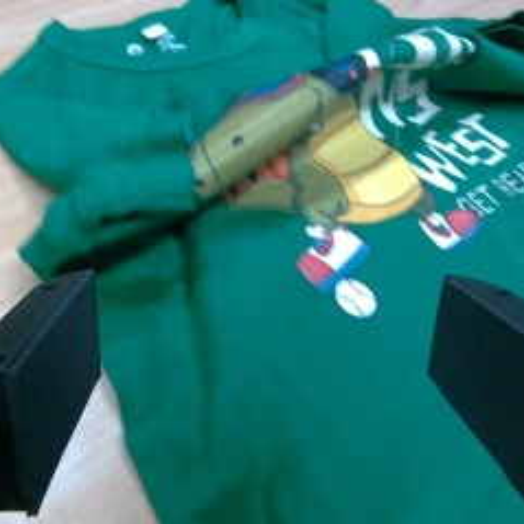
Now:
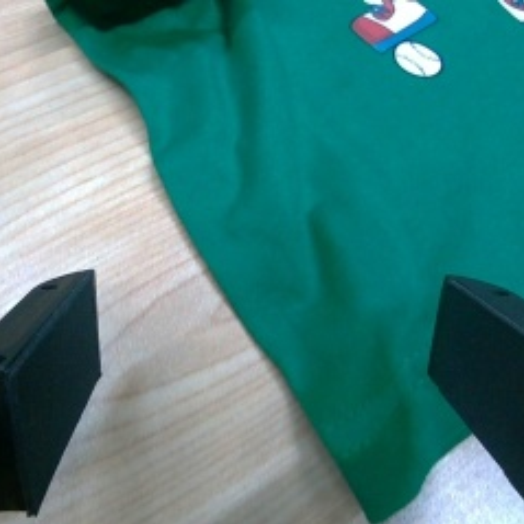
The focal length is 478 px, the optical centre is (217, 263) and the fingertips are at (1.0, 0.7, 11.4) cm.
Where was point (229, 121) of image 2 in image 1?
[191, 384]
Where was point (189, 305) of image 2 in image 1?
out of view
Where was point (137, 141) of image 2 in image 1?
[109, 410]
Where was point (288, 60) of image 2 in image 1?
[241, 308]
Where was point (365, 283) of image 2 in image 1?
out of view
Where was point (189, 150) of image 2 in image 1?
[156, 420]
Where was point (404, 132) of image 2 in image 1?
[346, 382]
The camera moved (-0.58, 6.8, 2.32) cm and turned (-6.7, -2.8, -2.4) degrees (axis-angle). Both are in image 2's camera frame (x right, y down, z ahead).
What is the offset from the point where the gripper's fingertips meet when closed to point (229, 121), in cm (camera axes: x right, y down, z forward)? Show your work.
Match in image 1: (191, 384)
Lens distortion: small
With the camera's turn undone = (191, 384) rotated by (6.7, 2.8, 2.4) degrees = (211, 325)
Disparity in y = 325 − 121 = 204 px
Pixels from centre = 325 − 263 = 62 px
Depth = (focal length × move down − pixels from centre × move ahead) / disparity = (478 × 6.8 − 62 × 2.32) / 204 = (3250.4 − 143.84) / 204 = 3106.56 / 204 = 15.2 cm
Right of the camera = (x − centre x) × depth / focal length = (229 − 217) × 15.2 / 478 = 0.4 cm
Down from the camera = (y − centre y) × depth / focal length = (121 − 263) × 15.2 / 478 = -4.5 cm
From the fingertips = (right, down, depth) − fingertips = (0.4, -4.5, 15.2) − (1.0, 0.7, 11.4) = (-0.6, -5.2, 3.8) cm
Between the fingers? no
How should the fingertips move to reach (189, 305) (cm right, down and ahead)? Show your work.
Match in image 1: out of view, so can't triangulate
Depth by eye ≈ 12.2 cm
Right of the camera = (x − centre x) × depth / focal length = (189 − 217) × 12.2 / 478 = -0.7 cm
Down from the camera = (y − centre y) × depth / focal length = (305 − 263) × 12.2 / 478 = 1.1 cm
From the fingertips = (right, down, depth) − fingertips = (-0.7, 1.1, 12.2) − (1.0, 0.7, 11.4) = (-1.7, 0.4, 0.8) cm
Between the fingers? maybe
